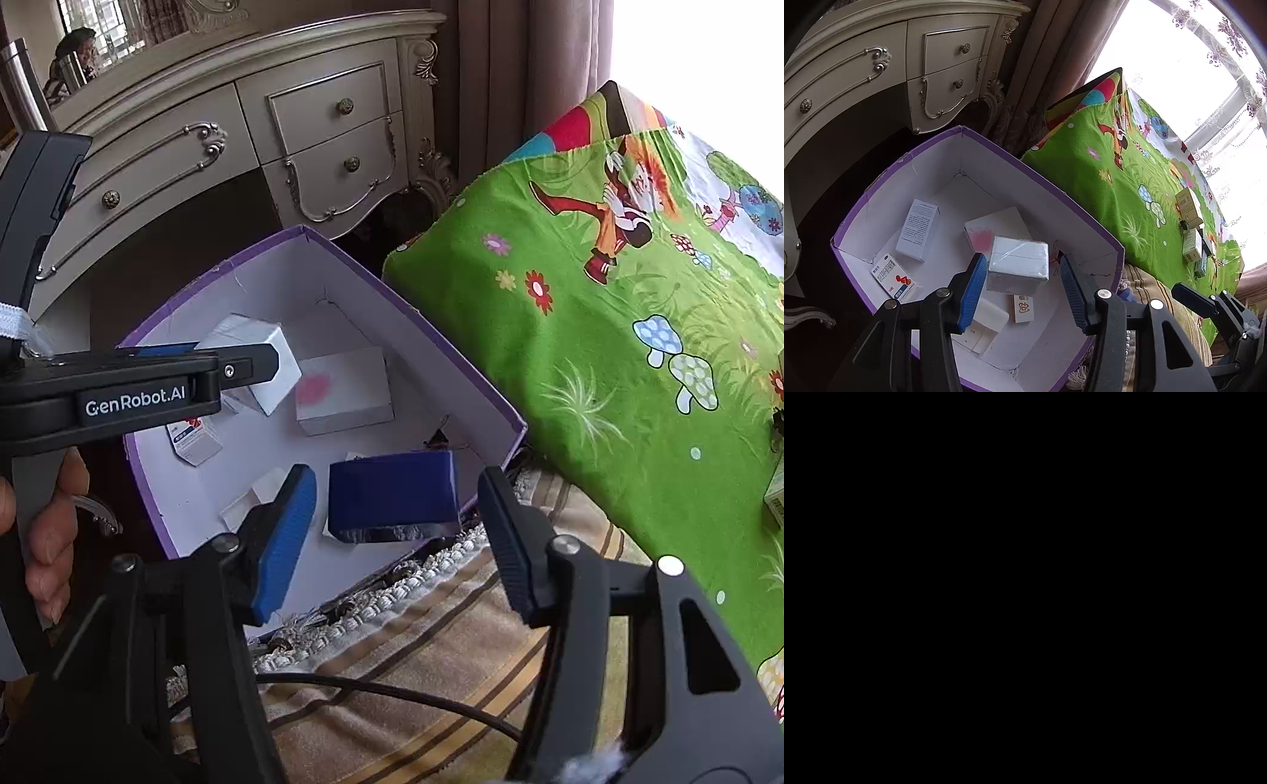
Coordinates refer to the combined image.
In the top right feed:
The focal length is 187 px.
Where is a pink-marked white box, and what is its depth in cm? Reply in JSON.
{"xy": [995, 229], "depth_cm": 27.3}
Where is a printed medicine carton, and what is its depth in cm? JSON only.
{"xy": [918, 229], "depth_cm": 23.3}
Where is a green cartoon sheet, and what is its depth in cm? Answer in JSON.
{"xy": [1116, 196], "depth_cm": 27.7}
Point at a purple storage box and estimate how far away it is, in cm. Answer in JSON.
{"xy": [1086, 224], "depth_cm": 24.3}
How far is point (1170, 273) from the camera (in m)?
0.25
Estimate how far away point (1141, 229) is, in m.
0.27
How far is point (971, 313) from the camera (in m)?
0.08
